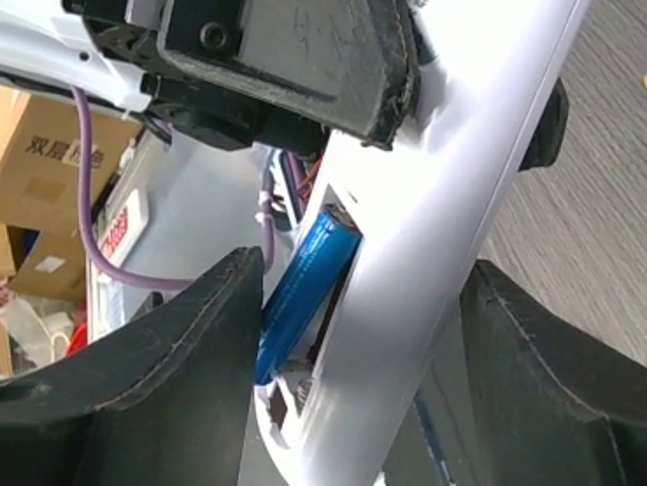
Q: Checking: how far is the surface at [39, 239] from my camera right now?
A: 299.7 centimeters.
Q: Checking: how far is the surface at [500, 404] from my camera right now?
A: 9.9 centimeters.
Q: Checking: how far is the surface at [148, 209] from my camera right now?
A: 83.9 centimeters.
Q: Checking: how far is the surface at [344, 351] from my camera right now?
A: 13.3 centimeters.
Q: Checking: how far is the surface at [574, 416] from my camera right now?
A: 6.4 centimeters.
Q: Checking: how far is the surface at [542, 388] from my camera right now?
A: 7.6 centimeters.
